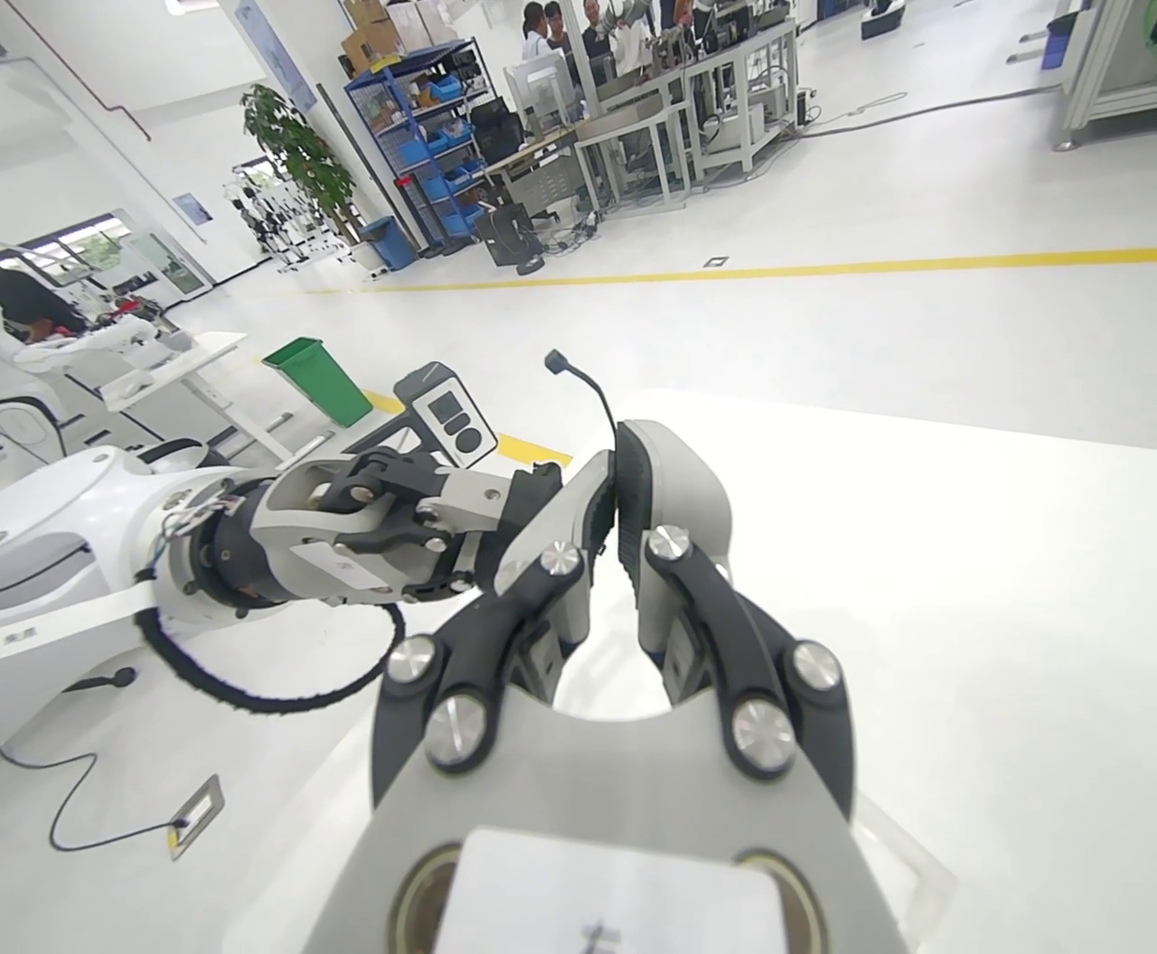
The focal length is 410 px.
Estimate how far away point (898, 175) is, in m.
2.449
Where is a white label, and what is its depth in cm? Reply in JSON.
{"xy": [524, 893], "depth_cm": 4.3}
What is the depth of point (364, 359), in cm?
310.3
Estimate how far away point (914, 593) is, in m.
0.282
